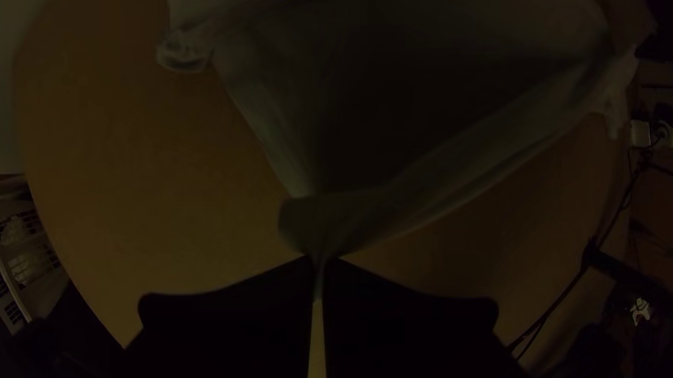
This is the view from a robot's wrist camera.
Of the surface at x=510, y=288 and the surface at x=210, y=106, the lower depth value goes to the surface at x=210, y=106.
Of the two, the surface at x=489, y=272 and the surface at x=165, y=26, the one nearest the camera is the surface at x=165, y=26.
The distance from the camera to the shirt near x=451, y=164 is 0.163 meters.
